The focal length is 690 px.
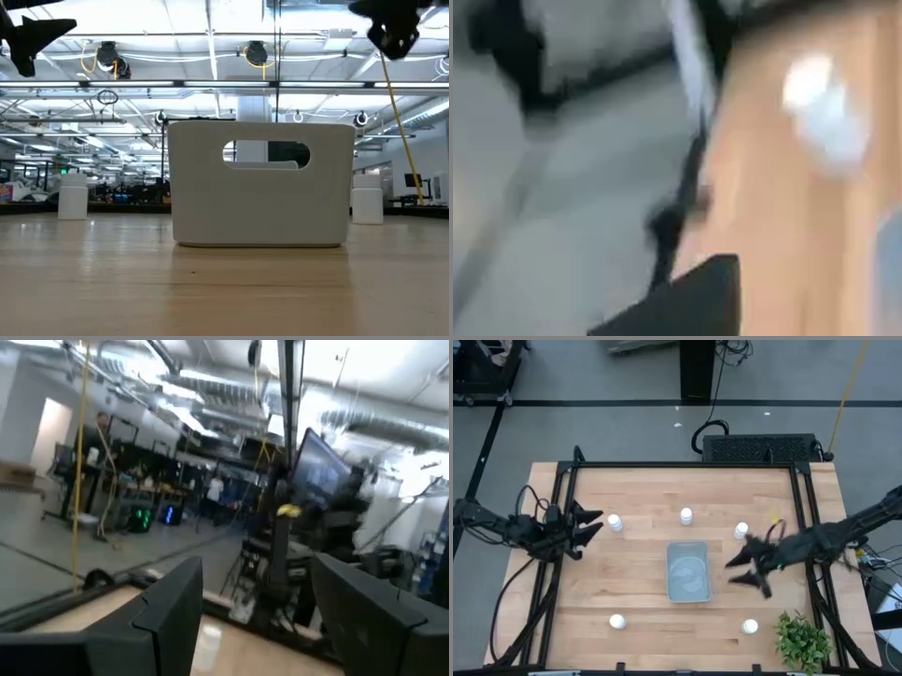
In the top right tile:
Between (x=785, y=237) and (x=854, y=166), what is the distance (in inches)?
2.64

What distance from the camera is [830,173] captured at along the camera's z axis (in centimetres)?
46.4

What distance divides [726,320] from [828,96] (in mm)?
395

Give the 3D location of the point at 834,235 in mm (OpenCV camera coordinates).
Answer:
(99, 42, 422)

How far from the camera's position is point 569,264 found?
1872 mm

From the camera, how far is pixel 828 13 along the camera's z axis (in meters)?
0.612

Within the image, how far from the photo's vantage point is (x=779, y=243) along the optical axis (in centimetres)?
44.6

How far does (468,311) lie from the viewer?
199.8 centimetres

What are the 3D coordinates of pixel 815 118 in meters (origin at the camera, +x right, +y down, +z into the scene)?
(0.096, -0.034, 0.468)

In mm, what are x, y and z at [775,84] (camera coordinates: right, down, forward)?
(84, -71, 582)

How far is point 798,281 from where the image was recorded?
41.3 cm

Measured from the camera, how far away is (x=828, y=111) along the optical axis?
468 mm

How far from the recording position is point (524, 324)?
1805 mm

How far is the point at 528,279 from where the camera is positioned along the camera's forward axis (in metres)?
1.936
